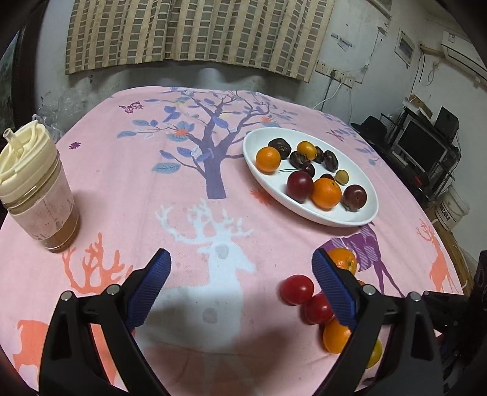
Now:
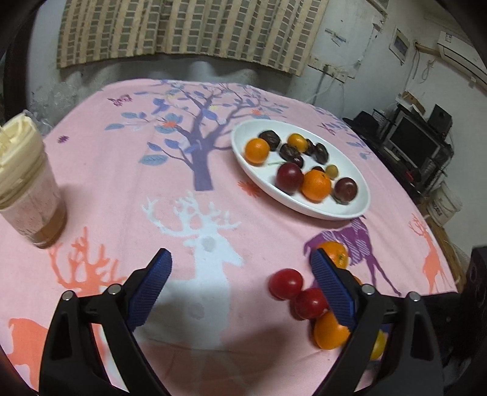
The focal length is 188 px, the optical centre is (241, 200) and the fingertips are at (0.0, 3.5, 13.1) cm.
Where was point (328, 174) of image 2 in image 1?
[338, 180]
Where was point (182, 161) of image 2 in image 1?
[195, 169]
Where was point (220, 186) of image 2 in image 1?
[232, 194]
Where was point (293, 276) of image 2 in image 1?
[304, 282]
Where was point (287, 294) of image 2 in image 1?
[298, 299]
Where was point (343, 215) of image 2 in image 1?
[352, 222]
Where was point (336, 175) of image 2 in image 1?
[346, 180]
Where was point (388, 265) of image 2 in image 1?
[396, 271]
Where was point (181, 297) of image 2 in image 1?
[195, 302]
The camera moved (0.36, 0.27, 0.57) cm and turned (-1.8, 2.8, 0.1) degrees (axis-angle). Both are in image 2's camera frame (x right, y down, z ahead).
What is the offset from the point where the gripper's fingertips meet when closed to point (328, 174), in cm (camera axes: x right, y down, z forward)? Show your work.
Match in image 1: (338, 180)
Lens distortion: too large to triangulate
Depth by eye ≈ 30.9 cm
Right of the camera ≈ 15.8 cm
Down from the camera ≈ -4.6 cm
From the fingertips = (right, down, depth) - fingertips = (15.8, -4.6, 30.9) - (0.0, 3.5, 13.1) = (15.8, -8.1, 17.8) cm
Would the fingertips close on that exact spot? no
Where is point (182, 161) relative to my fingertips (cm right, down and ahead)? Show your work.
Match in image 1: (195, 169)
Lens distortion: small
With the camera's turn undone = (195, 169) rotated by (1.8, -2.8, -0.1) degrees = (185, 163)
Parallax in x = 185 - 182 = 3 px, too small to triangulate
Depth by eye ≈ 25.5 cm
Right of the camera ≈ -8.3 cm
Down from the camera ≈ -5.6 cm
From the fingertips = (right, down, depth) - fingertips = (-8.3, -5.6, 25.5) - (0.0, 3.5, 13.1) = (-8.3, -9.1, 12.4) cm
Would the fingertips close on that exact spot? no
